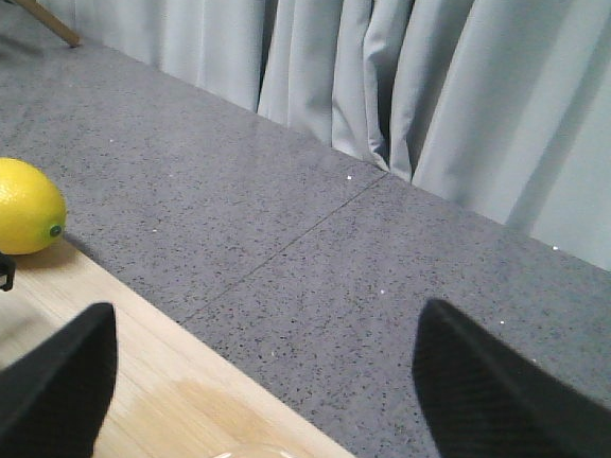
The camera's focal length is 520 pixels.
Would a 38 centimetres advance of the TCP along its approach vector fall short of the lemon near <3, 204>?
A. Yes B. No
B
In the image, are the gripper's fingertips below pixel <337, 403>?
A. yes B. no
B
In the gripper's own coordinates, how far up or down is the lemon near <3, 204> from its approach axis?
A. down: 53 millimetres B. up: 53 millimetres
A
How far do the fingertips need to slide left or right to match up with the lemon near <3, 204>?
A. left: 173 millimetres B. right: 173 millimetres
A
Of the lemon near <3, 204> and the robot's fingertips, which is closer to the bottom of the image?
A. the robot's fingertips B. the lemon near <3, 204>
A
